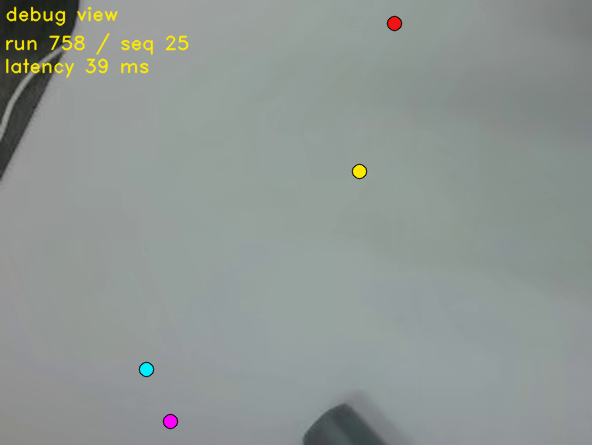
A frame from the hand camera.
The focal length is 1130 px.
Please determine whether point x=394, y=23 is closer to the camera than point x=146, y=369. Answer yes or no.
no
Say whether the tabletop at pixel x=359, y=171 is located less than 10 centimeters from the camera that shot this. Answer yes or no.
no
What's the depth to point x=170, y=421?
around 22.2 centimeters
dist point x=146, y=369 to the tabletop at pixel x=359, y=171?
around 6.5 centimeters
